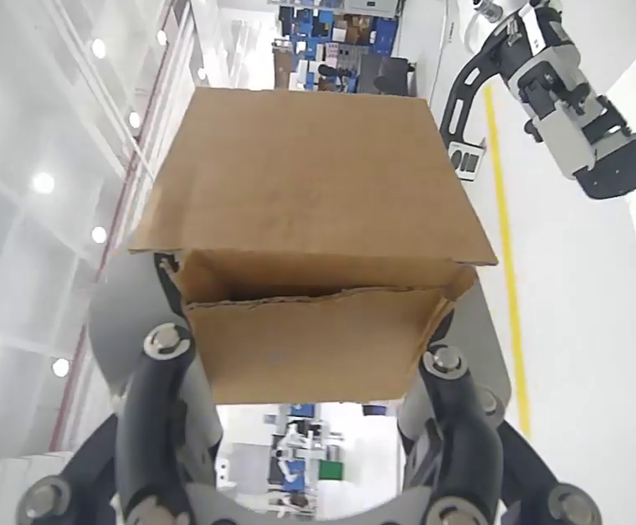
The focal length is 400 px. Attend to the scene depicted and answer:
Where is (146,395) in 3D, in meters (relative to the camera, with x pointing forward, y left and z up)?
(0.075, 0.033, -0.026)

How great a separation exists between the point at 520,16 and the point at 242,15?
8.615 meters

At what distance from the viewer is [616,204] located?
1508 mm

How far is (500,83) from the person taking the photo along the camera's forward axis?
2.566 metres

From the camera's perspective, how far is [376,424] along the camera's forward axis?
15.844 ft

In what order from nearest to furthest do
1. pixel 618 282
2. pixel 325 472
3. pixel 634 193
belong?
pixel 634 193
pixel 618 282
pixel 325 472

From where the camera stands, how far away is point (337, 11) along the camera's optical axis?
5909 mm

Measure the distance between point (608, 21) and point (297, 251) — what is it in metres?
2.212

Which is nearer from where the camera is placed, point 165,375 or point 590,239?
point 165,375

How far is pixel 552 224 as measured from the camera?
1906 millimetres

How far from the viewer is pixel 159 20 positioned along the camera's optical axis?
7241 millimetres

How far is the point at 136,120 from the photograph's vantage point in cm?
738.2

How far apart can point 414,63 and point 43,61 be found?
5.218m

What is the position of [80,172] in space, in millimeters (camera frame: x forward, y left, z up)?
(6436, 3933, 1485)

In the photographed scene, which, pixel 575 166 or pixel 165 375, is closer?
pixel 165 375

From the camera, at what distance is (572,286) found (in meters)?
1.717

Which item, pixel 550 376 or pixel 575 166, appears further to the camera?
pixel 550 376

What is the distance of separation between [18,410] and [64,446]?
0.901m

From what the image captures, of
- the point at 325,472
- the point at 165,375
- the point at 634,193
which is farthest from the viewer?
the point at 325,472

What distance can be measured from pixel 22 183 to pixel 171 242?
6.836 metres

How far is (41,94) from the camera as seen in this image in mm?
5625

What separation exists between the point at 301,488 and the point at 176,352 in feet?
28.110

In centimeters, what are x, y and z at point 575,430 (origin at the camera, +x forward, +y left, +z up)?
(160.8, -104.8, -68.4)
